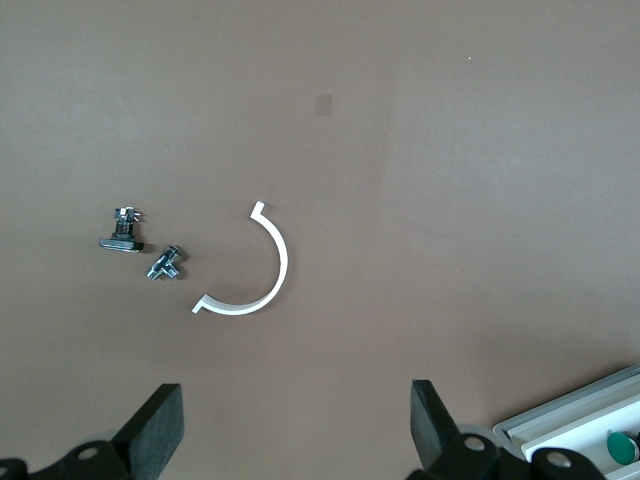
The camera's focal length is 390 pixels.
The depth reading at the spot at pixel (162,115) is twenty-two inches.
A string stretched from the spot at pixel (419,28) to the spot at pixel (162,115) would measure fifteen inches.
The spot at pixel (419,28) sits twenty-one inches from the camera.
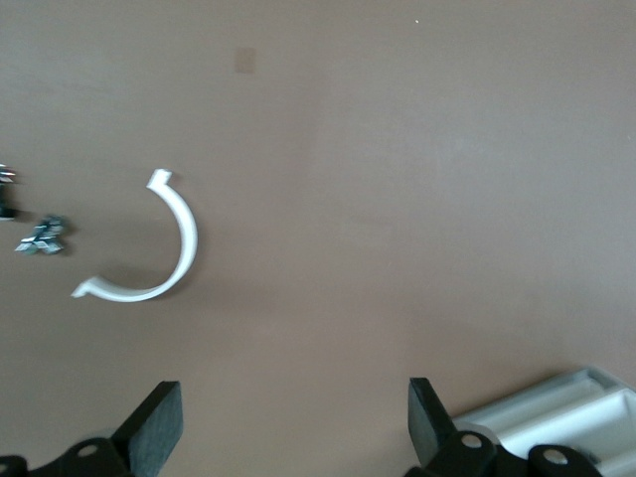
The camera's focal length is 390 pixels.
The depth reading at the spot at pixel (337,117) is nineteen inches.
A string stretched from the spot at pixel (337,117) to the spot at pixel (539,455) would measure seventeen inches.
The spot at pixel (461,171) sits twenty inches from the camera.
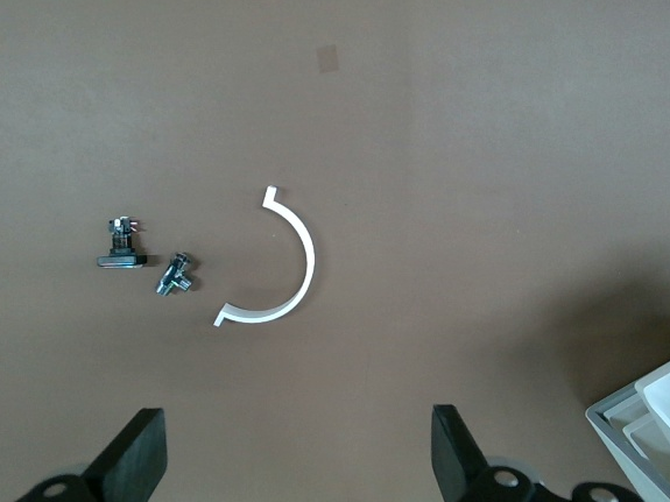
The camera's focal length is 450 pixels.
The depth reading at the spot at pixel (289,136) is twenty-two inches.
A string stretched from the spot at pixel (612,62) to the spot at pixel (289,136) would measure fifteen inches.
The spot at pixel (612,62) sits twenty-one inches from the camera.
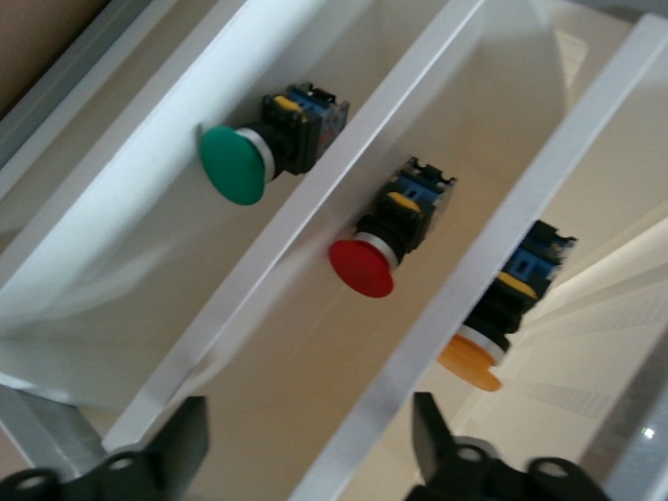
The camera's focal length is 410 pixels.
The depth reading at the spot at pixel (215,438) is eight inches.
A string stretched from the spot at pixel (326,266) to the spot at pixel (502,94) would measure five inches.
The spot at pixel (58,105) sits eight inches from the camera.
